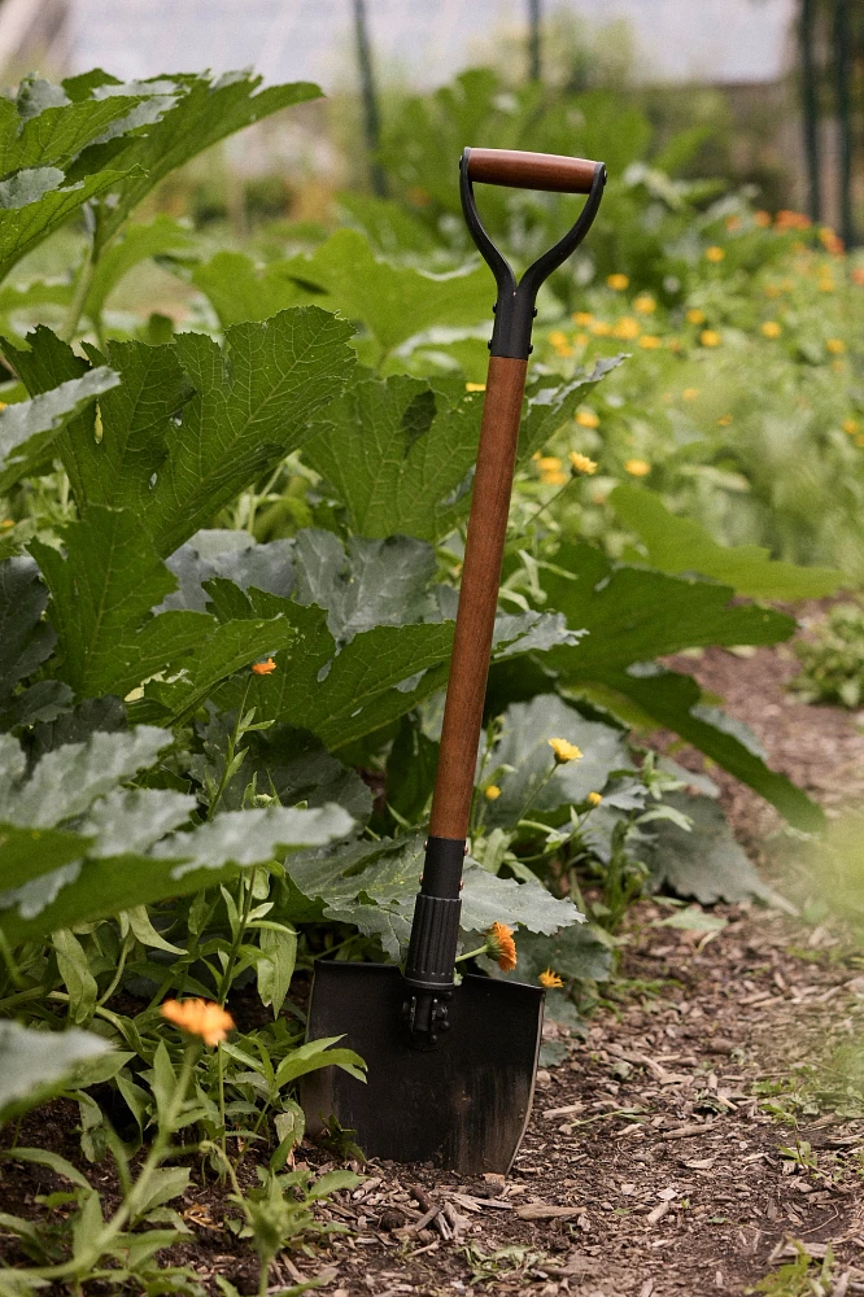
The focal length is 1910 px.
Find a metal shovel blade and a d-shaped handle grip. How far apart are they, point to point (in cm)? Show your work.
Metal shovel blade: at (428, 1082), depth ≈ 179.9 cm
D-shaped handle grip: at (531, 170), depth ≈ 174.6 cm
Difference in the image plane ≈ 84.9 cm
Depth difference = 179.9 − 174.6 = 5.3 cm
Distance = √(difference in the image plane² + depth difference²) = √(84.9² + 5.3²) = 85.1 cm
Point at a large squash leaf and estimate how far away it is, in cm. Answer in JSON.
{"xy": [195, 414], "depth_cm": 180.7}
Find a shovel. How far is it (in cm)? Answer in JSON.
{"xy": [427, 1013], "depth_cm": 175.5}
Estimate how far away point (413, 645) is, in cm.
185.6
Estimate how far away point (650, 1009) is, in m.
2.124
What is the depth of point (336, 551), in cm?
195.0
